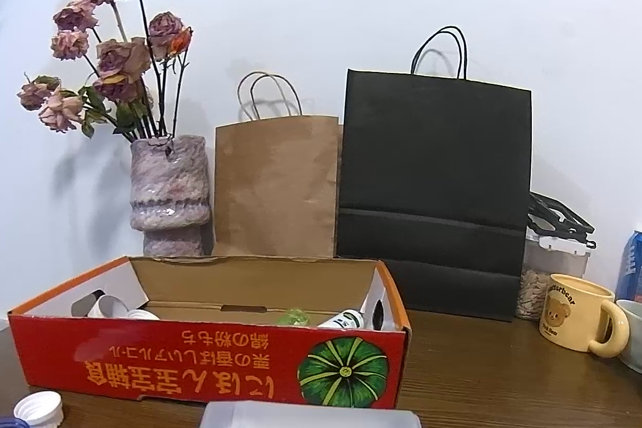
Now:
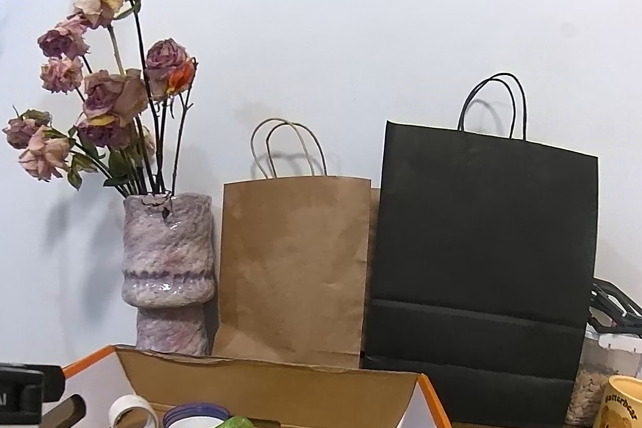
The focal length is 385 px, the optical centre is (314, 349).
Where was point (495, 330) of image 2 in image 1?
[445, 232]
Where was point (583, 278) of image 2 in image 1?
[521, 187]
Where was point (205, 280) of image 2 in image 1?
[202, 205]
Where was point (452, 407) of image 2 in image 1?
[412, 298]
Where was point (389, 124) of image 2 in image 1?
[350, 71]
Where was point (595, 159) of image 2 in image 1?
[528, 92]
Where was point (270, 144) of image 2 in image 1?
[254, 93]
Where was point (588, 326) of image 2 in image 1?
[528, 229]
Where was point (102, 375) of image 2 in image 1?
[118, 278]
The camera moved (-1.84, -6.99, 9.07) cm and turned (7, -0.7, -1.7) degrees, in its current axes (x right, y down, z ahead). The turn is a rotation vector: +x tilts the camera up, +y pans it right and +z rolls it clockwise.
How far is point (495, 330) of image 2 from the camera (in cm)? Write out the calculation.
Match in image 1: (445, 232)
Lens distortion: too large to triangulate
Estimated depth ≈ 38.6 cm
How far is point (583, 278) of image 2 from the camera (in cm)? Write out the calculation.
Match in image 1: (521, 187)
Lens distortion: too large to triangulate
Estimated depth ≈ 34.1 cm
